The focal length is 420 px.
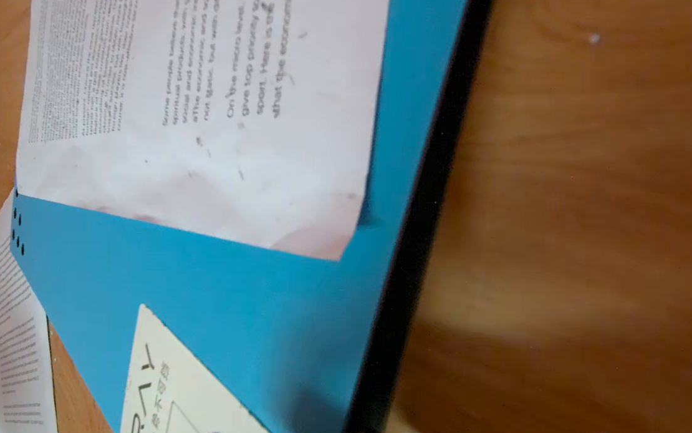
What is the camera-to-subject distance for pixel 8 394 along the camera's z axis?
1.208 ft

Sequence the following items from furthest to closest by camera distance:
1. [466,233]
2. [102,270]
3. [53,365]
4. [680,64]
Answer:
[53,365], [102,270], [466,233], [680,64]

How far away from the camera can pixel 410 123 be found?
88 millimetres

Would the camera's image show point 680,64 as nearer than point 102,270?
Yes

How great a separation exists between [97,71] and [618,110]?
7.77 inches

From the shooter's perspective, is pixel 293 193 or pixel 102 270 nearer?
pixel 293 193

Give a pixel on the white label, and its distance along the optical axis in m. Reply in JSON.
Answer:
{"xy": [186, 409], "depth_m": 0.125}

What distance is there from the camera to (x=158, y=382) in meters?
0.137

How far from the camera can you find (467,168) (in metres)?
0.094

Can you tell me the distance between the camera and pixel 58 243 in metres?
0.206

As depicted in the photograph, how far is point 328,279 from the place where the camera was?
96 millimetres

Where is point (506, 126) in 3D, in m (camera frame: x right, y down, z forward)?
(0.031, -0.017, 0.089)

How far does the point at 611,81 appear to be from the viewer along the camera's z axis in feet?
0.259

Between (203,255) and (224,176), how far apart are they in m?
0.024

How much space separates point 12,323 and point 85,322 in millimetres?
265

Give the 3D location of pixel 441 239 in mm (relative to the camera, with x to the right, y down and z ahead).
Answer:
(21, 5, 98)

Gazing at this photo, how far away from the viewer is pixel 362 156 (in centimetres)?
9.3

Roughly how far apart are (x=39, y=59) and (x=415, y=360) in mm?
287
